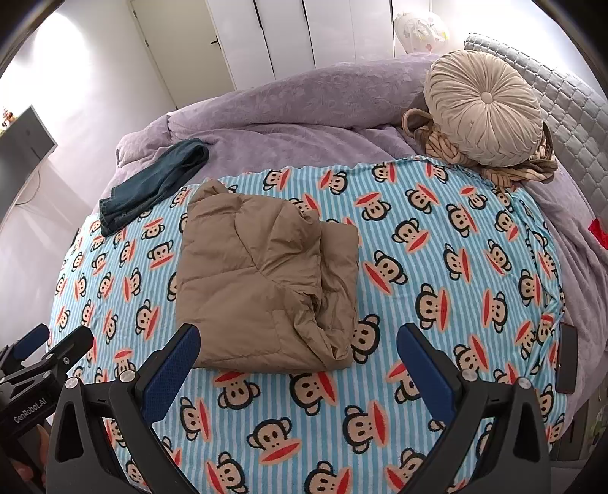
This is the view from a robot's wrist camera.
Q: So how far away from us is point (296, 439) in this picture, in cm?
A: about 27.9 centimetres
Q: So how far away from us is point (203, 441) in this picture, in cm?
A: about 28.5 centimetres
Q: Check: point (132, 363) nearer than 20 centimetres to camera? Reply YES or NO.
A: NO
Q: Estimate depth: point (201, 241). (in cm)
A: about 35.7 centimetres
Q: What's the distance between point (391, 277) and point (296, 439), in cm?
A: about 31.9 centimetres
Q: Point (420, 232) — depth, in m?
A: about 0.439 metres
